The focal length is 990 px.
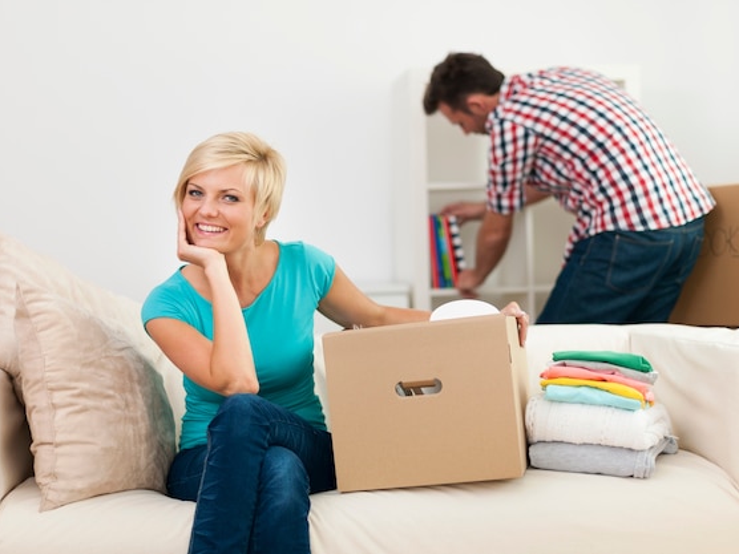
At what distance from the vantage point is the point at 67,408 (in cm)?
171

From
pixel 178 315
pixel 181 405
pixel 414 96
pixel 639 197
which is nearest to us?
pixel 178 315

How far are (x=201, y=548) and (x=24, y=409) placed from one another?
0.57 m

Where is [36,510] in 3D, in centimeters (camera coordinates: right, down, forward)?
(-55, 39, 164)

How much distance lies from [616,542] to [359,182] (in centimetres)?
214

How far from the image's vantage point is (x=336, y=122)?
3551 millimetres

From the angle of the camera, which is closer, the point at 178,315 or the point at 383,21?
the point at 178,315

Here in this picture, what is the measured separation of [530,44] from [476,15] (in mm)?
229

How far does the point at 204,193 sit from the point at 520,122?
4.13 ft

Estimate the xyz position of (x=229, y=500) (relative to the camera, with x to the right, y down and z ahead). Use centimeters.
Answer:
(-21, 34, 150)

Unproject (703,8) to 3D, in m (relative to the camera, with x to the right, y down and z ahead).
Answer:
(1.27, -1.02, 3.75)

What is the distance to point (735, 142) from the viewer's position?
3.75 metres

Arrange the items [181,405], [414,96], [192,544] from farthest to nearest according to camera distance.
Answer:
[414,96] > [181,405] > [192,544]

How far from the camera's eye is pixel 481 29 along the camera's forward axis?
11.9 feet

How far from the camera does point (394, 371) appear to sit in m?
1.66

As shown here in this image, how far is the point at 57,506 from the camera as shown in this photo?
165cm

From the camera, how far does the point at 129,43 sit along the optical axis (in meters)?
3.40

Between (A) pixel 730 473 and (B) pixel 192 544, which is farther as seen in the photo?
(A) pixel 730 473

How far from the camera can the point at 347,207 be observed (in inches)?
140

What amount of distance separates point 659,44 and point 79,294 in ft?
8.49

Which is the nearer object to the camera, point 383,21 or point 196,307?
point 196,307

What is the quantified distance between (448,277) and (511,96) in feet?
2.46

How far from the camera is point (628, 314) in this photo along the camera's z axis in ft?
9.15
